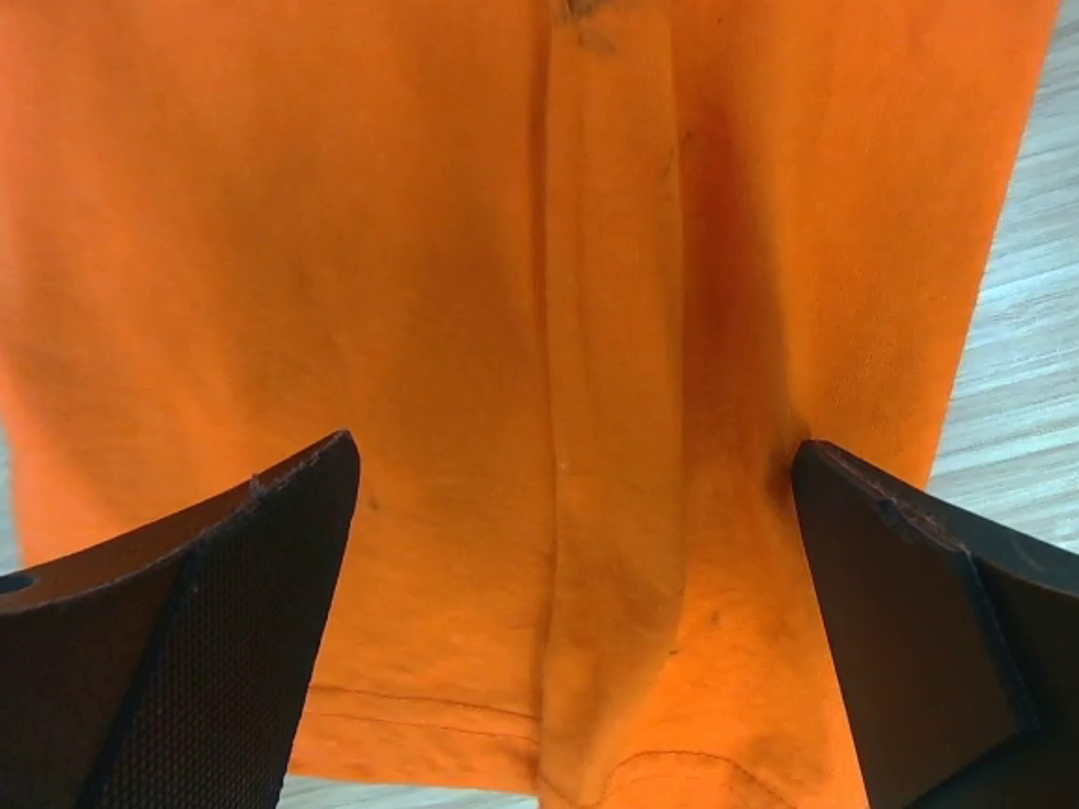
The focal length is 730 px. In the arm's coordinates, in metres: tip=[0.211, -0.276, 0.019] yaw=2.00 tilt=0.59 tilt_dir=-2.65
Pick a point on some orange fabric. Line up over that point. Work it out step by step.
Orange fabric: pixel (589, 211)
Spot straight below the gripper: (581, 453)
Error right in the image ~ 0.001 m
Error up in the image ~ 0.049 m
Image right, in the arm's axes = (cos(yaw), sin(yaw)) = (cos(2.00), sin(2.00)) = (-0.416, 0.909)
Image up, in the arm's axes = (-sin(yaw), cos(yaw)) = (-0.909, -0.416)
Move = error right * image right + error up * image up = 0.001 * (-0.416, 0.909) + 0.049 * (-0.909, -0.416) = (-0.045, -0.019) m
Goal = tip + move = (0.211, -0.276) + (-0.045, -0.019) = (0.166, -0.295) m
Distance to move = sqrt((-0.045)**2 + (-0.019)**2) = 0.049 m
Lined up before moving (within 0.02 m)? 0.049 >= 0.02, so no
